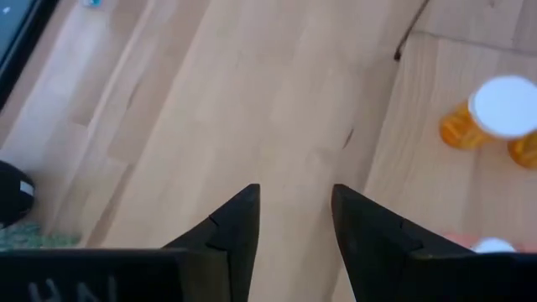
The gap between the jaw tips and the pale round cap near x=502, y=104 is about 18.4 cm.
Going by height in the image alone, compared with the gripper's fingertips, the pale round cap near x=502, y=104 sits higher.
